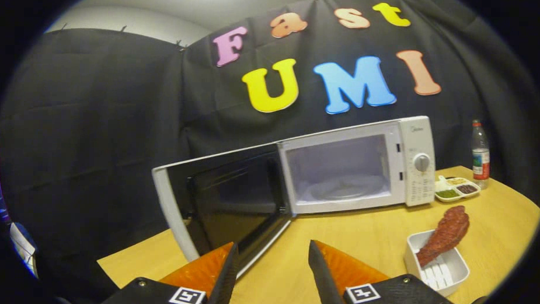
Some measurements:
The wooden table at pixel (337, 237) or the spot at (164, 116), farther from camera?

The spot at (164, 116) is further.

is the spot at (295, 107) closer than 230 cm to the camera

yes

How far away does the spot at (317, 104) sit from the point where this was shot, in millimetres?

895 mm or so.

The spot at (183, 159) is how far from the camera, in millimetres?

Maybe 1102 mm.

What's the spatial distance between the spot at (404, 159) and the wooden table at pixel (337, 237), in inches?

roughly 10.2 in

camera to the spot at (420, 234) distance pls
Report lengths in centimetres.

Maybe 21.5 cm.

